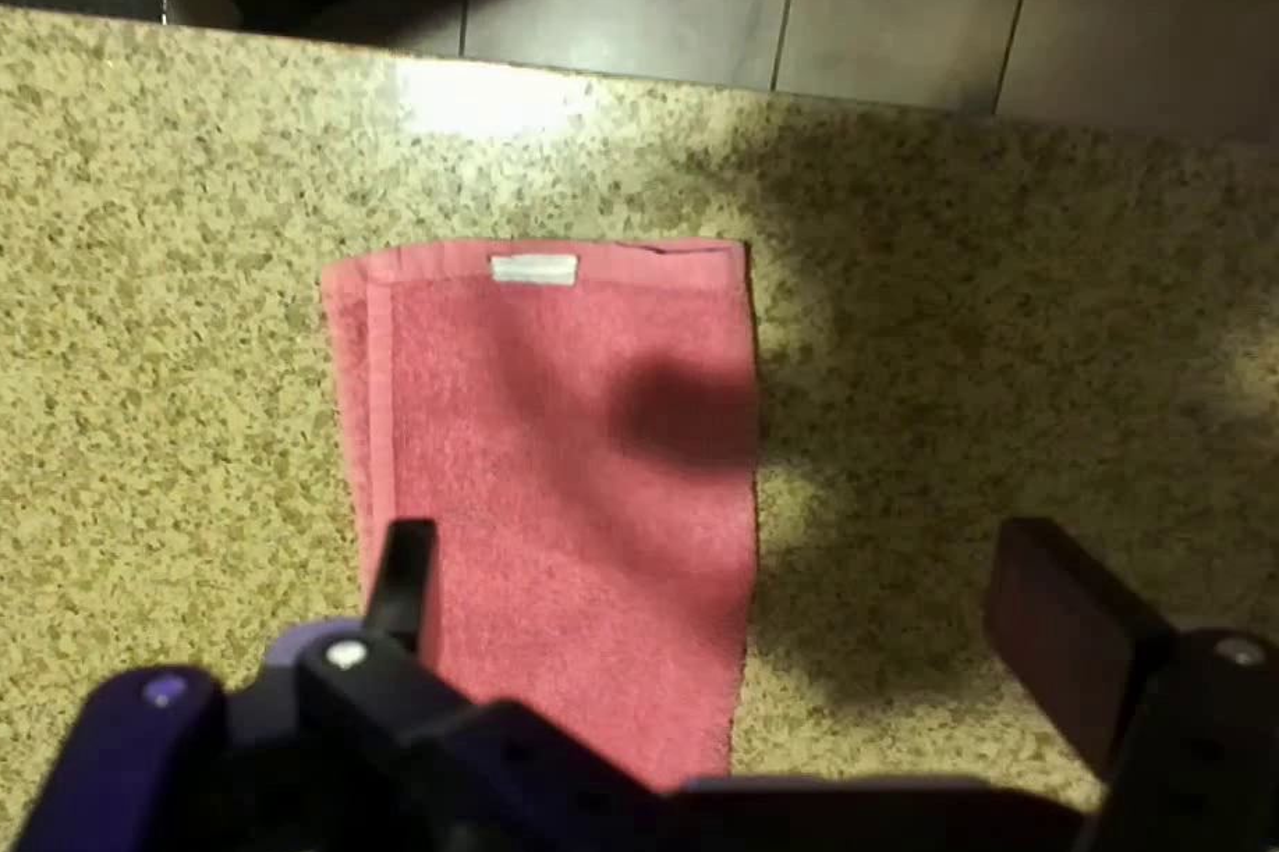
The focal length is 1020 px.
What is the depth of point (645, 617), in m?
0.39
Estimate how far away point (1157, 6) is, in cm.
102.4
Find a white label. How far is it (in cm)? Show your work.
Position in the image: (534, 267)
Endpoints: (491, 270), (576, 270)
Size in the image = 576 - 491 = 85 px
Physical size ≈ 2.9 cm
Distance = focal length * physical size / size in the image = 1020 * 2.9 / 85 = 34.8 cm
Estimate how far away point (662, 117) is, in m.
0.34
